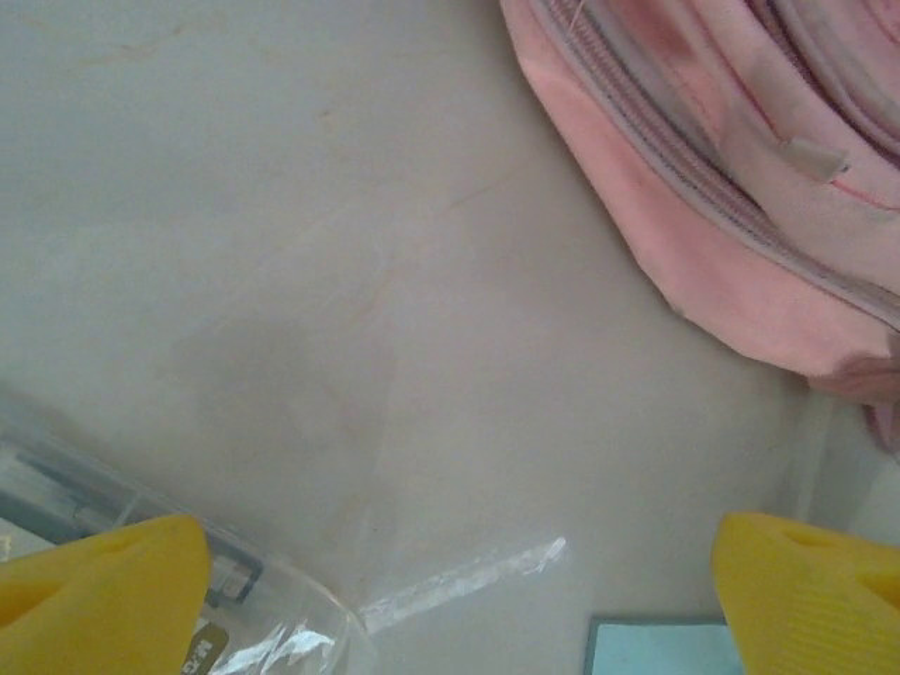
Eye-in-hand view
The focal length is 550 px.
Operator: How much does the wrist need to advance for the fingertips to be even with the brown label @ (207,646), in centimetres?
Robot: 1.9 cm
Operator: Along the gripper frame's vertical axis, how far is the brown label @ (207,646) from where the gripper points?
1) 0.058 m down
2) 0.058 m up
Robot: 1)
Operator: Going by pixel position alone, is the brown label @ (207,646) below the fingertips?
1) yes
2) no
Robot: 1)
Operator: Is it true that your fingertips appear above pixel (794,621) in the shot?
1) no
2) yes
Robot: 2)
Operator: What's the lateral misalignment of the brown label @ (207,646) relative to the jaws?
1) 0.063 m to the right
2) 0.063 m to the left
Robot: 2)
